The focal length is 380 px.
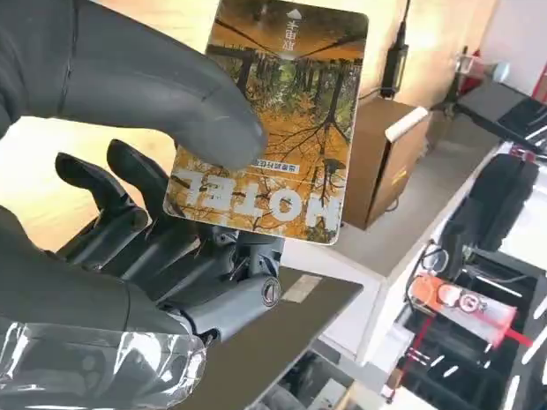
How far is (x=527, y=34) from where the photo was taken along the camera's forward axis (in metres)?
1.446

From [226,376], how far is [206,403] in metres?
0.034

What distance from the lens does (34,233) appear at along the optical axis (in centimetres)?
34.0

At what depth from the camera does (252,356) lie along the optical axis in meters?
0.386

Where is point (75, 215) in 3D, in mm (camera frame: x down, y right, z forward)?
(11, -198, 369)

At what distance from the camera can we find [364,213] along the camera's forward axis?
81.2 cm

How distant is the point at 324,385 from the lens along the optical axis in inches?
115.65

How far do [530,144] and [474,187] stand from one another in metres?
0.534

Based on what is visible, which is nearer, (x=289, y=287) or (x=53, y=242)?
(x=53, y=242)

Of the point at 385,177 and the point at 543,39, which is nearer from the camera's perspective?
the point at 385,177

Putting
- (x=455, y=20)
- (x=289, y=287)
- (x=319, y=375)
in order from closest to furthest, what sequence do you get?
(x=289, y=287)
(x=455, y=20)
(x=319, y=375)

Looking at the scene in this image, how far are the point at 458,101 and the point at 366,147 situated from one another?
0.783m

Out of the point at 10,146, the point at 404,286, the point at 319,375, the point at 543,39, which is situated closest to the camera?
the point at 10,146

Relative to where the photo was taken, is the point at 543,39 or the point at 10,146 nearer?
the point at 10,146

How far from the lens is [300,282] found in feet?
1.688

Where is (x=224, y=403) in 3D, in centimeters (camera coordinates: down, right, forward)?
(17.6, -4.4, 33.2)

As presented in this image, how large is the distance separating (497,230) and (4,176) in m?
0.953

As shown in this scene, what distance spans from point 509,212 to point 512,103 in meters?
0.662

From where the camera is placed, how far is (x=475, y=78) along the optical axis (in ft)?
4.578

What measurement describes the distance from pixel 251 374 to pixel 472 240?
69.4 cm

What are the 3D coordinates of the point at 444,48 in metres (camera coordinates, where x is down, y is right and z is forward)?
(-0.464, 0.502, 1.155)

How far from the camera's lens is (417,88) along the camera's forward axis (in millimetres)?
1121

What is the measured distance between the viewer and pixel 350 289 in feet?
1.564
